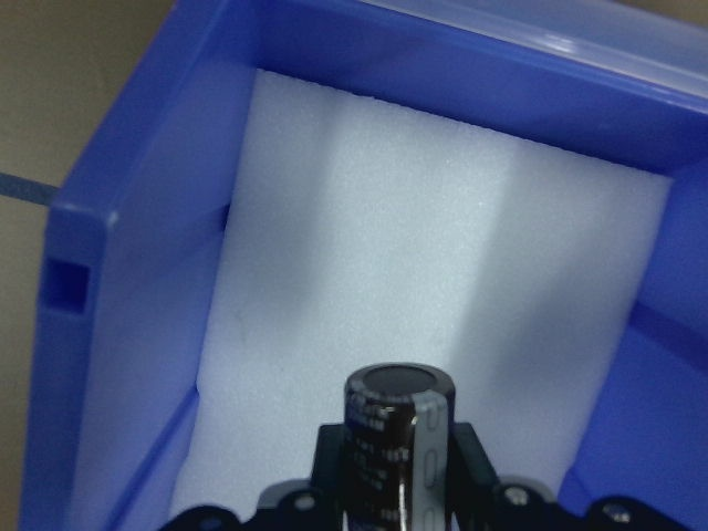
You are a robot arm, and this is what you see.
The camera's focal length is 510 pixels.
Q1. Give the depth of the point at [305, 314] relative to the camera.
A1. approximately 23.9 centimeters

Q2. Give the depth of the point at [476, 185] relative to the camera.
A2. approximately 22.9 centimeters

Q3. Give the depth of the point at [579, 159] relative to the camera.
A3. approximately 22.9 centimeters

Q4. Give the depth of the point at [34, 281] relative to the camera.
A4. approximately 24.7 centimeters

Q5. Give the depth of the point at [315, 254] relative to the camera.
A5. approximately 23.3 centimeters

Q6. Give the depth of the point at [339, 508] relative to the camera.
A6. approximately 11.0 centimeters

